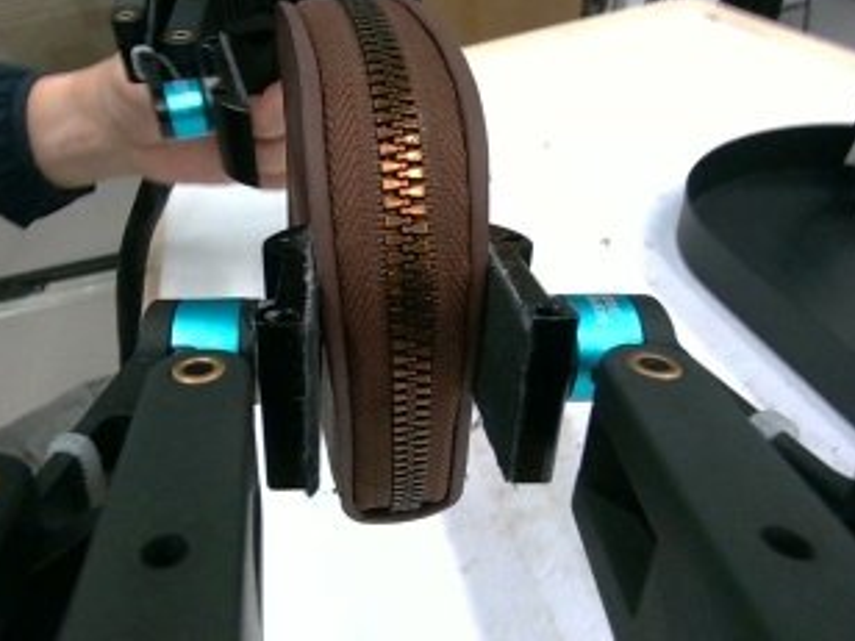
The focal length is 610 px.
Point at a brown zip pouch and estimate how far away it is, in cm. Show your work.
Pixel: (387, 134)
Edge pixels: (318, 261), (484, 250)
Apparent size = √((484 − 318)² + (261 − 250)²) = 166 px
Physical size ≈ 2.6 cm
Distance from the camera = focal length × physical size ÷ apparent size = 610 × 2.6 ÷ 166 = 9.6 cm
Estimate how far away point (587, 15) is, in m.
1.940
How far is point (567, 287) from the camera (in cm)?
31.4
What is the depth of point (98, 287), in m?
1.577
